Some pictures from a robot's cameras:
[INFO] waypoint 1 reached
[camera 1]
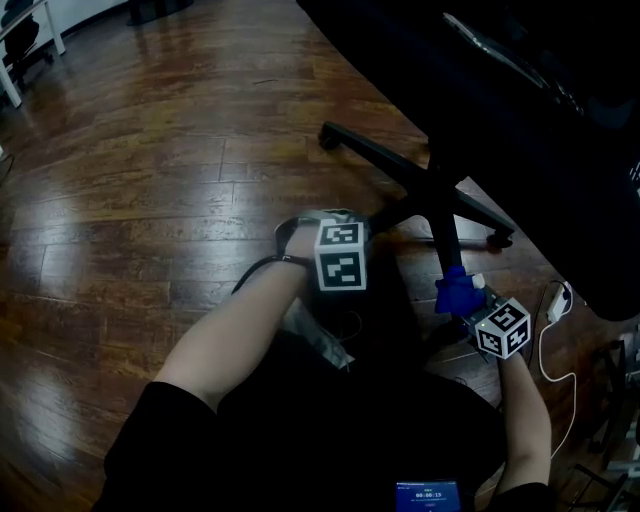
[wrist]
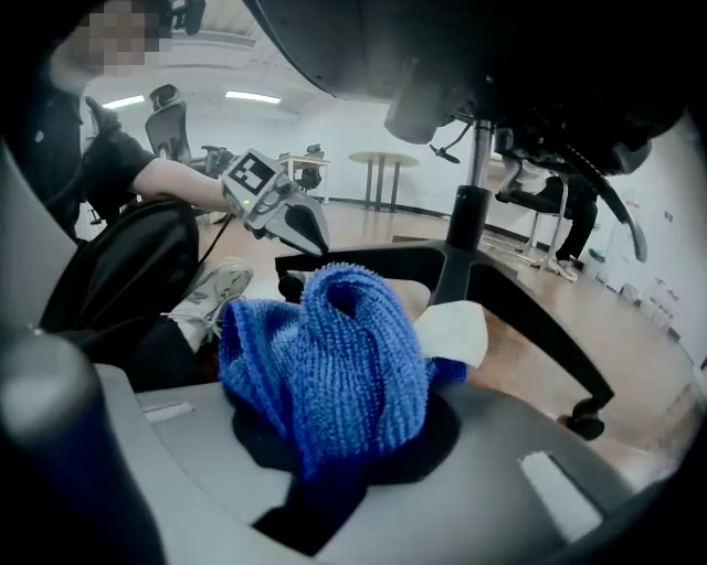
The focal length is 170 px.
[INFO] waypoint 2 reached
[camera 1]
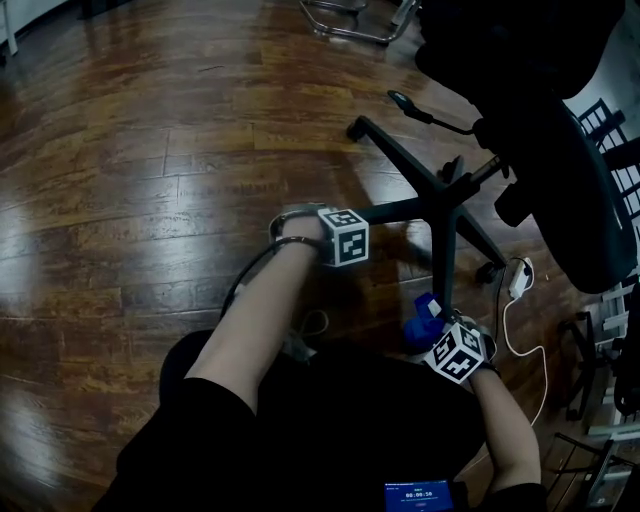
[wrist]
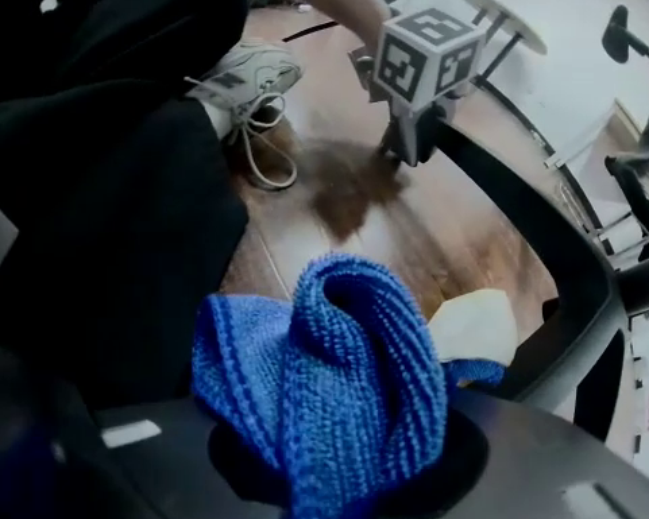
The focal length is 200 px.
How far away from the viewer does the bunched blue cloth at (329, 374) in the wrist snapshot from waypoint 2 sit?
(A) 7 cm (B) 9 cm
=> A
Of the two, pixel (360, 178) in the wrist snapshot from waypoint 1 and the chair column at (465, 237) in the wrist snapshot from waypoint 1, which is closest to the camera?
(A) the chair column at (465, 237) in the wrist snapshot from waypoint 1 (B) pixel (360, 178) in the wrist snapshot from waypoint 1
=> A
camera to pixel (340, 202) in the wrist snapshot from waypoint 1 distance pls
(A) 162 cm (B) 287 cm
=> B
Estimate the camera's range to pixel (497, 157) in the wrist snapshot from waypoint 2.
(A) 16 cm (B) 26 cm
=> A
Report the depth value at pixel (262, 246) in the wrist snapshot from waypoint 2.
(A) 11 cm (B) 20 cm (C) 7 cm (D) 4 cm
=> B
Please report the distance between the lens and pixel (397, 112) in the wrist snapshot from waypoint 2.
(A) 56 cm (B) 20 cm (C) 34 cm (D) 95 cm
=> B
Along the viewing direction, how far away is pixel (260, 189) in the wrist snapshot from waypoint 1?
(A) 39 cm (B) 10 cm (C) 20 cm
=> C
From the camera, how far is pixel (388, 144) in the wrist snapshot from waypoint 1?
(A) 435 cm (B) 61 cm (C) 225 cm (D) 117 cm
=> C
